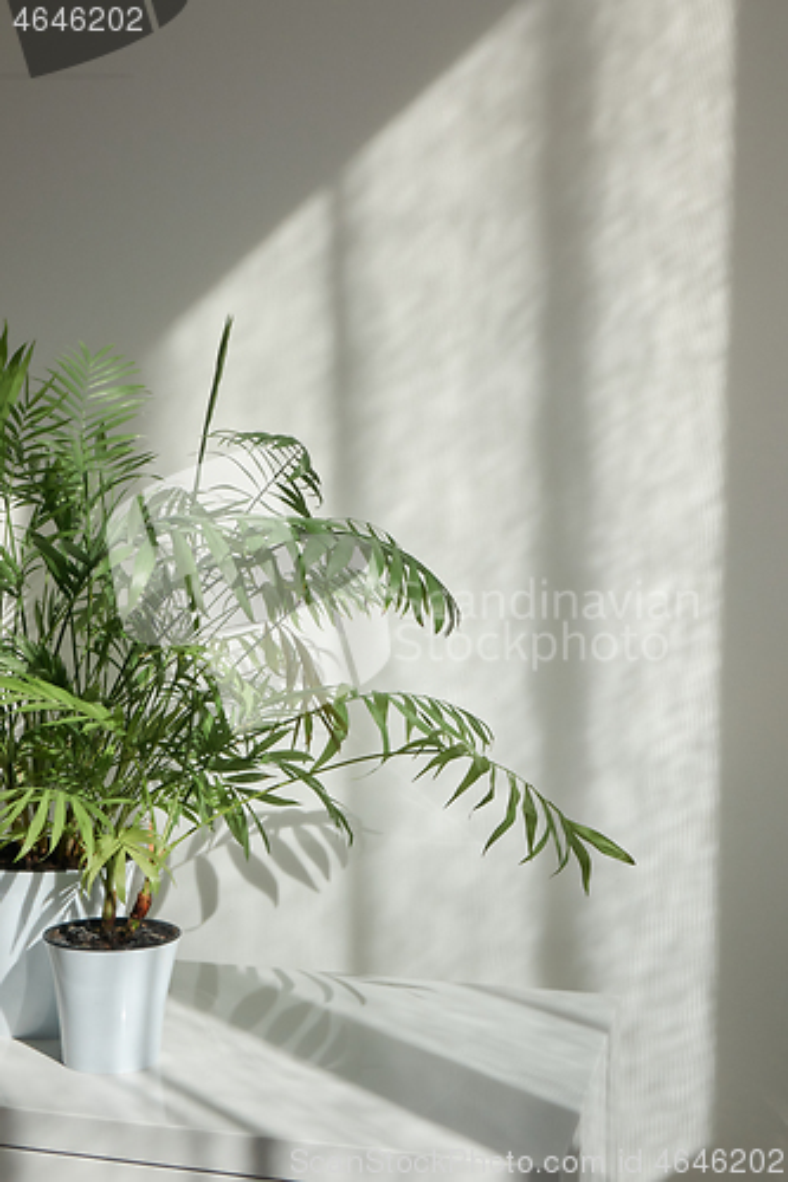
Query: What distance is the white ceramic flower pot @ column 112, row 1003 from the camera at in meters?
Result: 1.42 meters
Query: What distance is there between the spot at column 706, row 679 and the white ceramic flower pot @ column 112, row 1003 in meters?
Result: 0.66 meters
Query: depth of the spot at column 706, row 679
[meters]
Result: 1.68 meters
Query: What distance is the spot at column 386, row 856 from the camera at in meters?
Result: 1.77 meters
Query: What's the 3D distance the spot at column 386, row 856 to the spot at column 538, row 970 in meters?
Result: 0.19 meters
